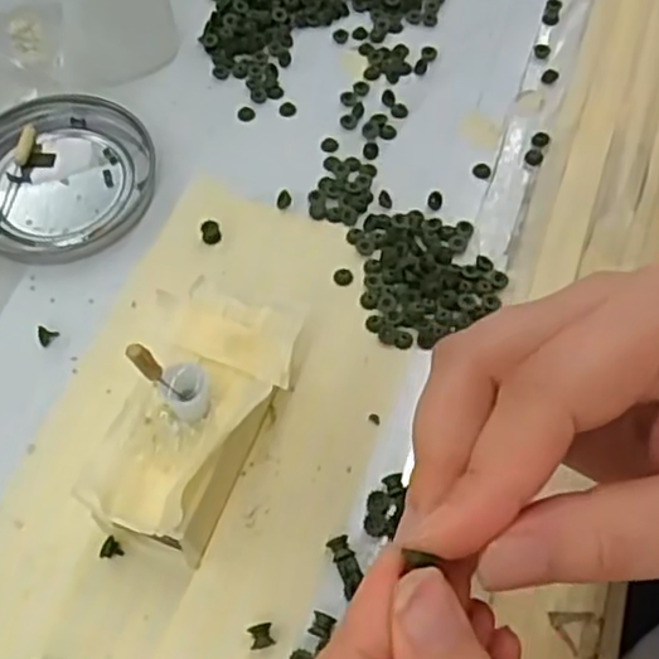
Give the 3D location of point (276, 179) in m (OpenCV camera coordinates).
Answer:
(-0.022, -0.061, 0.333)

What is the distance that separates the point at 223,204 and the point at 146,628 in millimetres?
162

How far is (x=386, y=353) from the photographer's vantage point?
0.963ft

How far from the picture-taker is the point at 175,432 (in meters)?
0.245

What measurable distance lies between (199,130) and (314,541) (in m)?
0.182

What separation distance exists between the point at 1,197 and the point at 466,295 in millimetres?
190

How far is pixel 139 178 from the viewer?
331 millimetres

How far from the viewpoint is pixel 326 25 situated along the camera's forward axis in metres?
0.373

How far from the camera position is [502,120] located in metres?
0.346

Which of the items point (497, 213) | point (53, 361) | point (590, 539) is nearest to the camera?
point (590, 539)

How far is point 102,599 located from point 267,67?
23.2 cm

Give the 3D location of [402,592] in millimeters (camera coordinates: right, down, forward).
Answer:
(14, 52, 159)

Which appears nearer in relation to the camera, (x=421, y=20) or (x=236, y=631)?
(x=236, y=631)

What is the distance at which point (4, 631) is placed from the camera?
24.8cm

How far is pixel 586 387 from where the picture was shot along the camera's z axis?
17.2 centimetres

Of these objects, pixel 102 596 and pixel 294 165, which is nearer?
pixel 102 596

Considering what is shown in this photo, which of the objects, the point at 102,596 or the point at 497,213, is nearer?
the point at 102,596

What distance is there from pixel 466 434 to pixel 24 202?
0.223 m

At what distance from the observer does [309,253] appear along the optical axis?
0.315 metres

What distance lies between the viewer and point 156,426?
24.6 cm

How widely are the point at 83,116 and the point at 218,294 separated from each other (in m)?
0.130

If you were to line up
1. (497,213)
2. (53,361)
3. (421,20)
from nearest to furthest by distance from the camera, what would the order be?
(53,361) → (497,213) → (421,20)

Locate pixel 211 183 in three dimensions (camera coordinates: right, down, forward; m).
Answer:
(-0.048, -0.059, 0.330)
